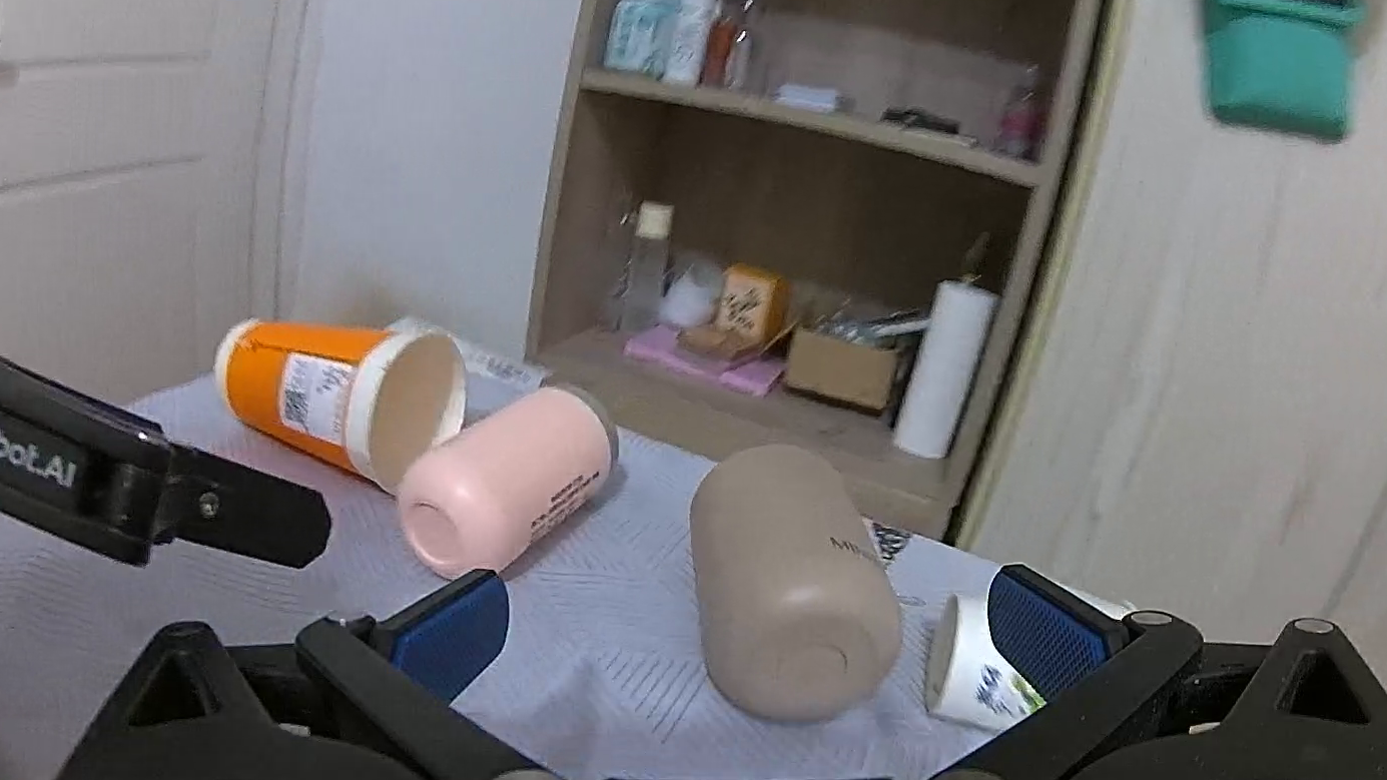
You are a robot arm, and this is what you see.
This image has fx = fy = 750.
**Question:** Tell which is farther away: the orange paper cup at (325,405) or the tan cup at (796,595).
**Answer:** the orange paper cup

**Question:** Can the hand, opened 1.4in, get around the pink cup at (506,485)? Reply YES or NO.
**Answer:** NO

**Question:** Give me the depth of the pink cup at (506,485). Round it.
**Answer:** about 12in

